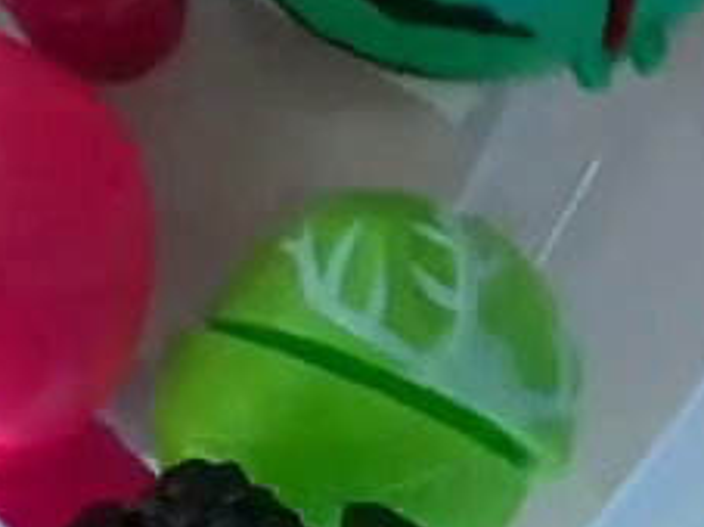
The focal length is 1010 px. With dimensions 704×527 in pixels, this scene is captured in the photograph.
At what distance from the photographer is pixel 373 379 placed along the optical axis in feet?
0.370

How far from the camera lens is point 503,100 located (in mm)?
163

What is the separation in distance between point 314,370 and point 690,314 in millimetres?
80

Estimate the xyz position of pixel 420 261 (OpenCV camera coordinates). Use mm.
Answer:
(7, 0, 122)

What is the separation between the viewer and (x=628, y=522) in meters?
0.135

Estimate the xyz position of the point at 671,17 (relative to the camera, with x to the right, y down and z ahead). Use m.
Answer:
(0.031, -0.024, 0.110)

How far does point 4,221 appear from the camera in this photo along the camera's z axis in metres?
0.097

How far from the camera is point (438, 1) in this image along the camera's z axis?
0.103 metres

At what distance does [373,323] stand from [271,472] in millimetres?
20

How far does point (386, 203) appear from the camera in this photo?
12.9cm

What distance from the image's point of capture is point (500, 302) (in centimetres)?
12.3

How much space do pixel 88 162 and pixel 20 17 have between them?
0.029 metres

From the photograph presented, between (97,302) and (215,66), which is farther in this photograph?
(215,66)

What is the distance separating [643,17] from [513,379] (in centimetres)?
4.0

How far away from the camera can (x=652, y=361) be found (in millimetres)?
169

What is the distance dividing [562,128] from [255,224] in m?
0.049

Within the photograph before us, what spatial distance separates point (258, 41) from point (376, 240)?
1.90 inches

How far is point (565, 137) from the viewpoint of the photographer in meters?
0.165

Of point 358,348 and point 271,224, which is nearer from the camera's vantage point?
point 358,348

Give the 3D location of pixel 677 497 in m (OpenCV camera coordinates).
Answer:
(0.041, 0.030, 0.136)
